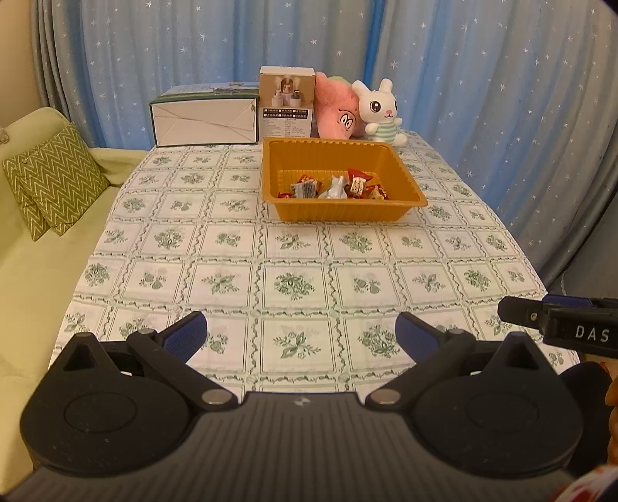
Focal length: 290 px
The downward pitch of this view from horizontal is 46 degrees.
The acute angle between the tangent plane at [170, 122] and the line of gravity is 3 degrees.
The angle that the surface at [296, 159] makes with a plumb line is 11 degrees.
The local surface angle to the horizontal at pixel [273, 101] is 89 degrees.
